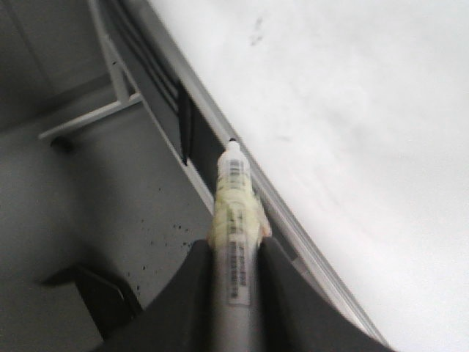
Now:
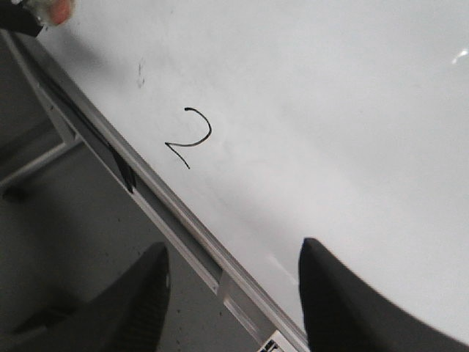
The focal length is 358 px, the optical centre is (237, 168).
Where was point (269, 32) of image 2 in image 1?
out of view
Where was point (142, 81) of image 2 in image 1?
[258, 37]
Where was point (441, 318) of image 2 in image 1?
out of view
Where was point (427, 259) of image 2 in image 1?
out of view
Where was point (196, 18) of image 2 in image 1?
out of view
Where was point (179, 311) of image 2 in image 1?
hidden
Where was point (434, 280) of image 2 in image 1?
out of view
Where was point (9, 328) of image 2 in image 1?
[37, 277]
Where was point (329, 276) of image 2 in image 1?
on the gripper
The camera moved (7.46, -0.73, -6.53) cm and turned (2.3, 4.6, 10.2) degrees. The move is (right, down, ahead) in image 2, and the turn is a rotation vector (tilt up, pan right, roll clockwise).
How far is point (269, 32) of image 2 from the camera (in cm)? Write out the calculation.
In image 1: out of view, so can't triangulate
Depth ~ 28.7 cm
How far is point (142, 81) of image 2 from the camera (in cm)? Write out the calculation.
In image 1: (258, 37)
Lens distortion: small
With the camera's turn undone = (258, 37) rotated by (-2.3, -4.6, -10.2) degrees = (207, 54)
Disparity in x = 207 - 142 = 65 px
Pixels from centre = 207 - 237 = -30 px
Depth = (focal length * move right - pixels from centre * move ahead) / disparity = (358 * 7.46 - (-30) * (-6.53)) / 65 = (2670.68 - 195.9) / 65 = 2474.78 / 65 = 38.1 cm
